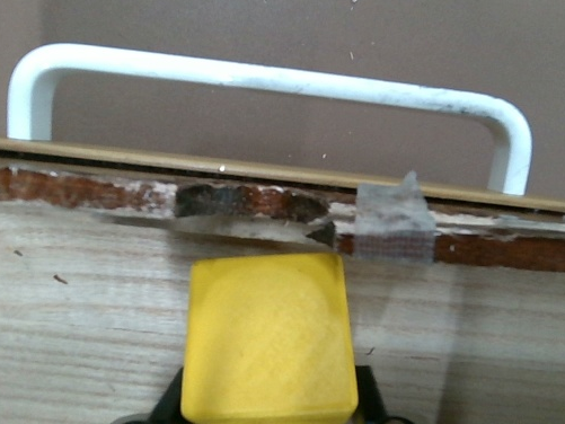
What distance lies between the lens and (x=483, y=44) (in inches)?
10.62

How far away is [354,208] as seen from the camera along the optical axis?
10.7 centimetres

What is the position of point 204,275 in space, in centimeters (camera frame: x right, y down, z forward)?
(-2.5, 2.0, 14.1)

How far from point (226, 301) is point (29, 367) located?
11.3 centimetres

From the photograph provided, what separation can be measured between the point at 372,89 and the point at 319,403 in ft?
0.310

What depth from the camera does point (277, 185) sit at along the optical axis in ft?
0.392

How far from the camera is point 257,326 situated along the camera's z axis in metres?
0.133

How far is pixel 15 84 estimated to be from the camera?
0.445 feet

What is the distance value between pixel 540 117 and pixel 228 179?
246mm

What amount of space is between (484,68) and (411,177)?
204 mm

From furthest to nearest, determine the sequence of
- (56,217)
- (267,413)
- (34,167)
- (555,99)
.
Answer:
(555,99) > (56,217) > (267,413) > (34,167)

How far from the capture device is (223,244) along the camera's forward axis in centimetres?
17.8

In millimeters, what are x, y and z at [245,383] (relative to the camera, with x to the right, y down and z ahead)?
(-11, 51, 128)

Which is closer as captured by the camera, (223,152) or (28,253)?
(28,253)

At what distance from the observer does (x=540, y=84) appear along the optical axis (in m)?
0.274

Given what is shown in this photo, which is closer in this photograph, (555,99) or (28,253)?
(28,253)

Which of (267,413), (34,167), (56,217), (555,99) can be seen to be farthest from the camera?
(555,99)

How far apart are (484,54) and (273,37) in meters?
0.133

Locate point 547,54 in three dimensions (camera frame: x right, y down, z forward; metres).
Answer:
(0.168, -0.100, 0.270)

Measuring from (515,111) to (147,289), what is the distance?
0.152 metres

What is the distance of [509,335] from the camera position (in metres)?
0.183

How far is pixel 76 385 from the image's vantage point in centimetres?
19.2

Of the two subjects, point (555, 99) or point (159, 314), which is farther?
point (555, 99)
